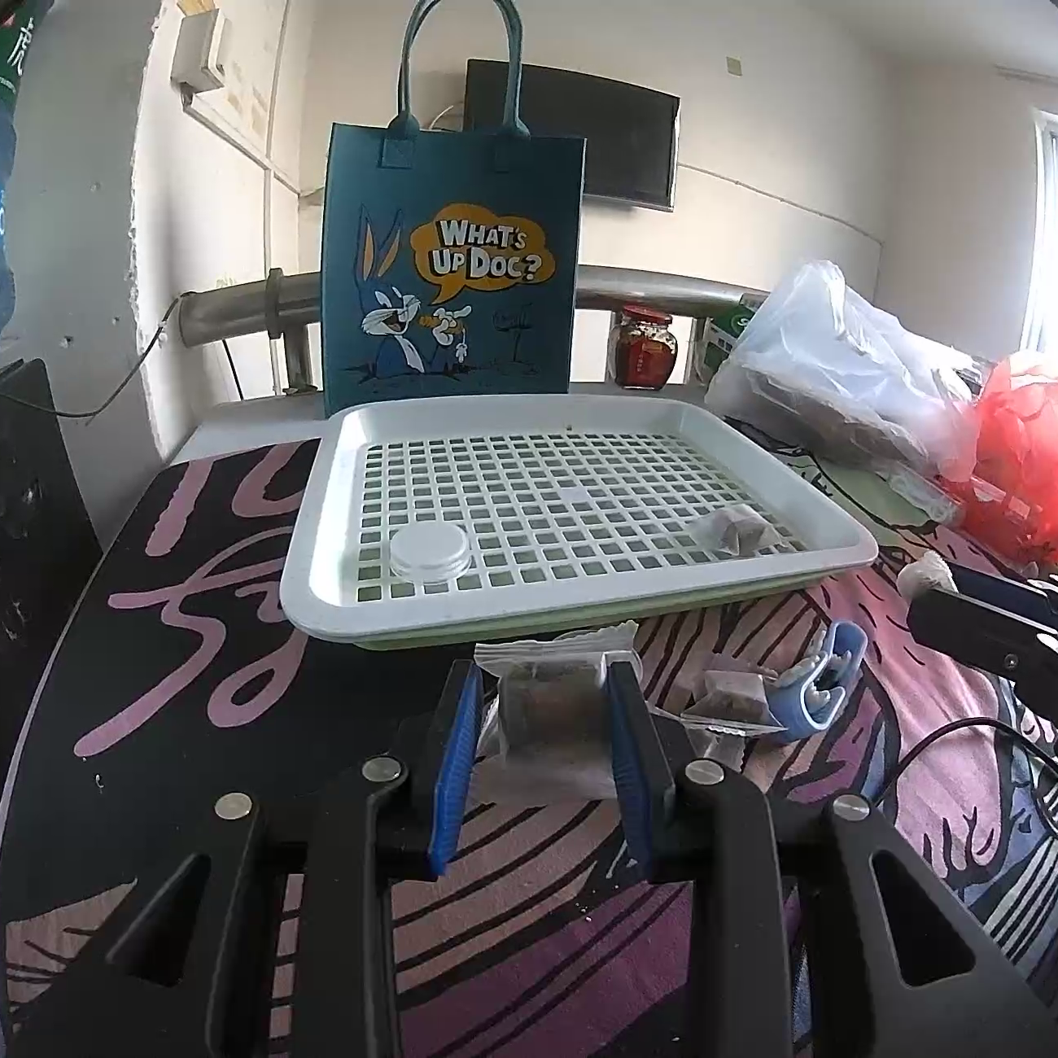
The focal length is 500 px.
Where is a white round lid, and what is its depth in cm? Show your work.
Position in the image: (428, 553)
Endpoints: (390, 552), (470, 552)
Apparent size = 470 − 390 = 80 px
Physical size ≈ 3.8 cm
Depth = focal length × physical size ÷ apparent size = 500 × 3.8 ÷ 80 = 23.8 cm
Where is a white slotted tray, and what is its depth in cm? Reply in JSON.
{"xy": [577, 501], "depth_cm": 30.7}
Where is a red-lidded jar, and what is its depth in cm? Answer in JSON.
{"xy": [640, 351], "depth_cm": 56.3}
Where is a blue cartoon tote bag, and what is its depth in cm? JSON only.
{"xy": [451, 237], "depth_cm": 41.2}
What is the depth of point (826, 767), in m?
0.165
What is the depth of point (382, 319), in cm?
42.8
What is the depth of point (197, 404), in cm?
46.9
